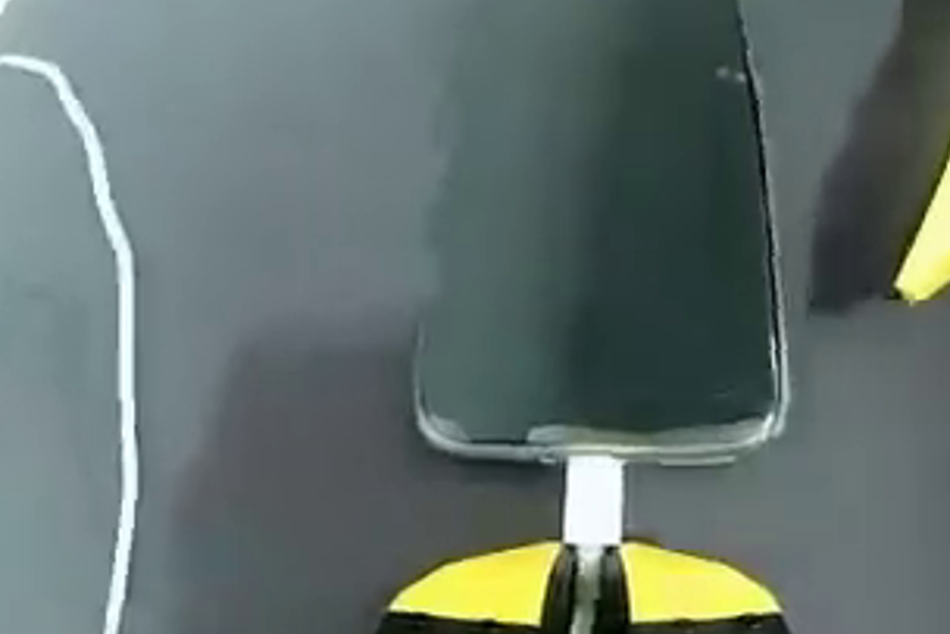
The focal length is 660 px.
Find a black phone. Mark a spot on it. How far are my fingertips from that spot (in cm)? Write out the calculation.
Where the fingertips would meet: at (558, 504), depth ≈ 12.4 cm
Black phone: at (604, 310), depth ≈ 14.2 cm
Forward = object depth - fingertip depth = 14.2 - 12.4 = 1.8 cm
Right of the fingertips ≈ 1.0 cm
Down from the fingertips ≈ -3.7 cm
Straight-line distance = √(forward² + right² + down²) = √(1.8² + 1.0² + (-3.7)²) = 4.2 cm
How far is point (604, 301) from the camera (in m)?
0.143
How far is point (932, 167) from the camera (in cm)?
14.3
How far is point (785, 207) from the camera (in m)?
0.146
